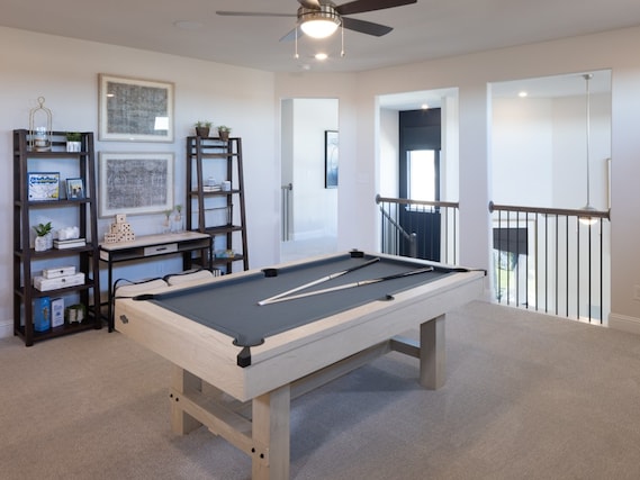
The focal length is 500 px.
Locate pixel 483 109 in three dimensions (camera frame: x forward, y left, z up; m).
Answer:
(5.15, -1.70, 1.36)

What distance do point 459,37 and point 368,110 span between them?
181 cm

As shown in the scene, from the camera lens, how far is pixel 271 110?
6185 mm

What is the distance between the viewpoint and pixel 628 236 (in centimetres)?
433

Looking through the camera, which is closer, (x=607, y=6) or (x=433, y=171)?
(x=607, y=6)

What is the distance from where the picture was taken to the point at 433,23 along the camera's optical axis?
13.2 feet

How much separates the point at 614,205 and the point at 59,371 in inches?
186

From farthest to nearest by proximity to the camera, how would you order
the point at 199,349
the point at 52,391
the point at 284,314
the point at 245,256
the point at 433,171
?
the point at 433,171, the point at 245,256, the point at 52,391, the point at 284,314, the point at 199,349

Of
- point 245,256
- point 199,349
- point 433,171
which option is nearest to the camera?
point 199,349

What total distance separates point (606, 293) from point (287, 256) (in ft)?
16.6

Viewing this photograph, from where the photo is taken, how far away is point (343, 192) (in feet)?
21.0

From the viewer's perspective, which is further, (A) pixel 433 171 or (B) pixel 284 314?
(A) pixel 433 171

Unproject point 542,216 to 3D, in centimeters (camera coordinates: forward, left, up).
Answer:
(808, -365, 39)

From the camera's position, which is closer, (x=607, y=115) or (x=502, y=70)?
(x=502, y=70)

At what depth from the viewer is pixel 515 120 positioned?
7967mm

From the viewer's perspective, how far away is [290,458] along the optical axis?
2.46 m

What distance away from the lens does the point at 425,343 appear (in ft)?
10.4

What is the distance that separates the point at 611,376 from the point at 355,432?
1907 millimetres

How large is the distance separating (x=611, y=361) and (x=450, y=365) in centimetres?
120

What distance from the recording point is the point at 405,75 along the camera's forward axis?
5.74 m

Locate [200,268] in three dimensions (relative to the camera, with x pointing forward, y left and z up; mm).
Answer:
(5104, 1226, -289)

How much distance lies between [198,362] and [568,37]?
4.39 m

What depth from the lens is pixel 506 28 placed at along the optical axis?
13.8ft
